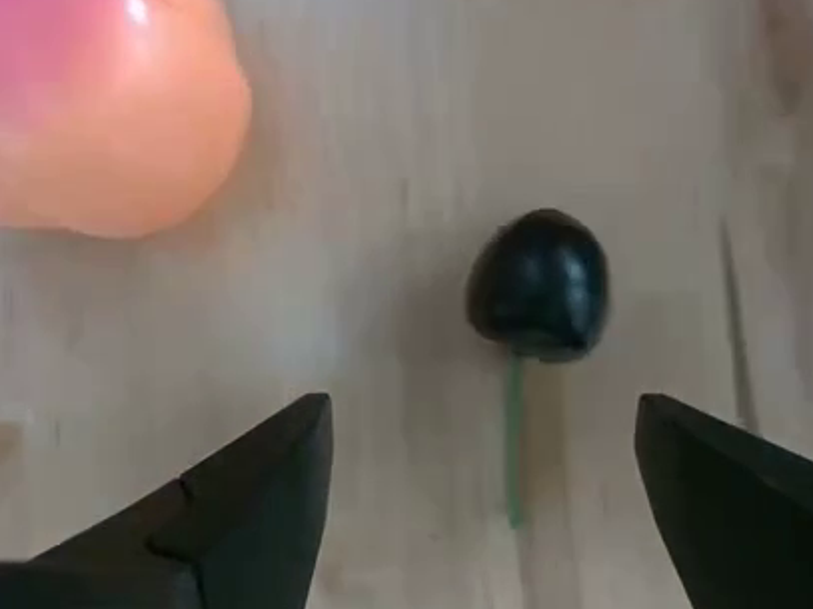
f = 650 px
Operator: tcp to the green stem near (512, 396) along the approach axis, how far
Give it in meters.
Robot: 0.011 meters
